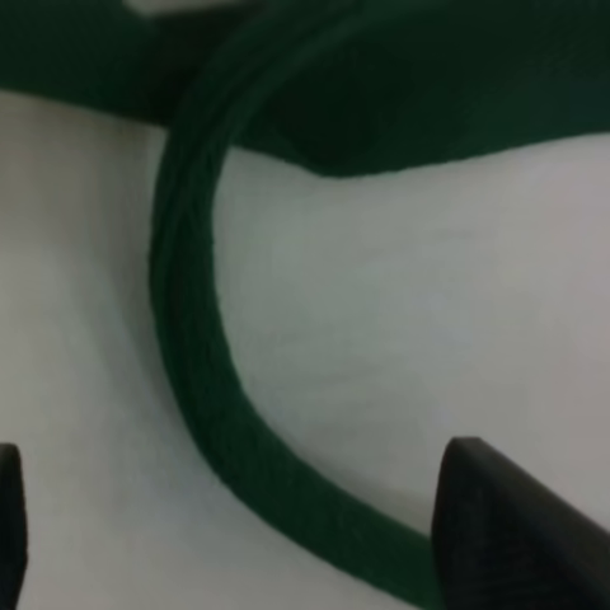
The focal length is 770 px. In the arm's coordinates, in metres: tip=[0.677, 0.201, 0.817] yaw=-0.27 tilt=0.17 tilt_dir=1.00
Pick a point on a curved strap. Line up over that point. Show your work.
Curved strap: pixel (205, 367)
Where the gripper would land: (209, 367)
Gap right in the picture ≈ -0.001 m
Gap up in the picture ≈ 0.000 m
Picture right, in the arm's axes = (cos(yaw), sin(yaw)) = (cos(-0.27), sin(-0.27)) = (0.964, -0.267)
Picture up, in the arm's axes = (-sin(yaw), cos(yaw)) = (0.267, 0.964)
Move = gap right × picture right + gap up × picture up = -0.001 × (0.964, -0.267) + 0.000 × (0.267, 0.964) = (-0.001, 0.000) m
Goal = tip + move = (0.677, 0.201) + (-0.001, 0.000) = (0.676, 0.201) m
Length of the move = √((-0.001)² + 0.000²) = 0.001 m
Lined up to begin with (within 0.02 m)? 0.001 < 0.02, so yes
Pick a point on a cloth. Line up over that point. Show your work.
Cloth: pixel (184, 286)
Where the gripper would land: (209, 367)
Gap right in the picture ≈ -0.006 m
Gap up in the picture ≈ 0.020 m
Picture right, in the arm's axes = (cos(yaw), sin(yaw)) = (cos(-0.27), sin(-0.27)) = (0.964, -0.267)
Picture up, in the arm's axes = (-sin(yaw), cos(yaw)) = (0.267, 0.964)
Move = gap right × picture right + gap up × picture up = -0.006 × (0.964, -0.267) + 0.020 × (0.267, 0.964) = (0.000, 0.021) m
Goal = tip + move = (0.677, 0.201) + (0.000, 0.021) = (0.677, 0.222) m
Length of the move = √(0.000² + 0.021²) = 0.021 m
Lined up to begin with (within 0.02 m)? 0.021 ≥ 0.02, so no
